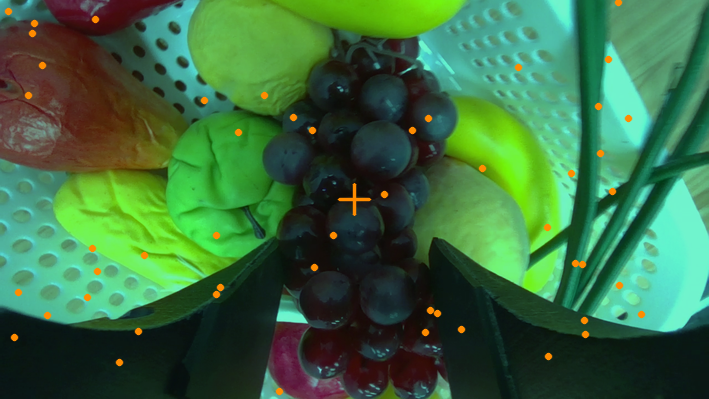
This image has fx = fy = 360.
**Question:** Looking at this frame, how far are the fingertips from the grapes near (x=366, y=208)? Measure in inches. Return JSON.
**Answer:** {"value_in": 1.4}

